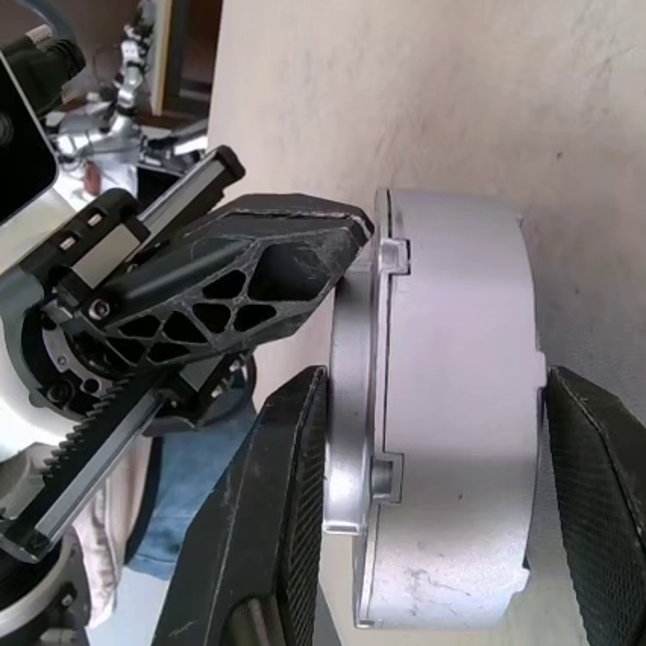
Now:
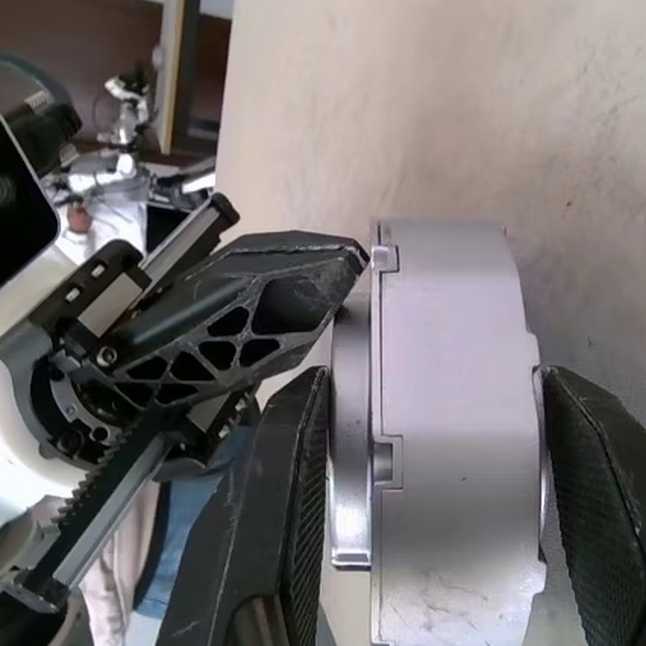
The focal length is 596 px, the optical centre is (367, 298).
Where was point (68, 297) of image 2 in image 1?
[63, 246]
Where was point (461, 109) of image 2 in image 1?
[456, 62]
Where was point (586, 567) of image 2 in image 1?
on the gripper
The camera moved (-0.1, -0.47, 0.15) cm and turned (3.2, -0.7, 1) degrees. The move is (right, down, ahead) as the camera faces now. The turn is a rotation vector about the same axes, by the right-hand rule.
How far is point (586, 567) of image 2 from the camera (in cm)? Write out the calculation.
In image 1: it moves with the camera, so can't triangulate
Depth ≈ 7.6 cm
